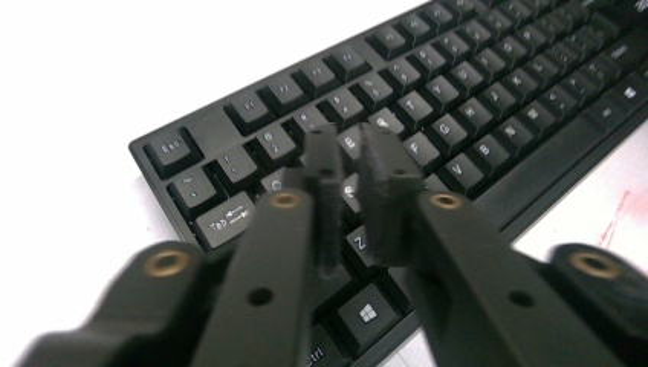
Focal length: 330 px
Farther one, the point at x=92, y=277 or the point at x=318, y=173?
(A) the point at x=92, y=277
(B) the point at x=318, y=173
Answer: A
Figure out the depth difference between the point at x=158, y=58 and the closer point at x=324, y=254
(A) 9 centimeters
(B) 14 centimeters
(C) 22 centimeters
Answer: A
Need the closer of the point at x=106, y=100 and the point at x=358, y=272 to the camera.
(A) the point at x=106, y=100
(B) the point at x=358, y=272
Answer: B
